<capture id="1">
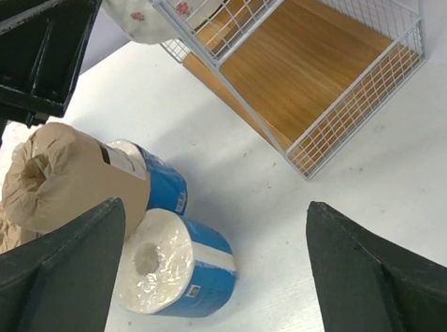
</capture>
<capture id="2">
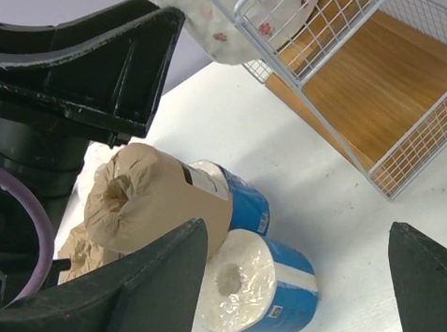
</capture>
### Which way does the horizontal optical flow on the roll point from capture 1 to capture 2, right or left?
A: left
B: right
B

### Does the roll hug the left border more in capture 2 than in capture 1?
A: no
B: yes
A

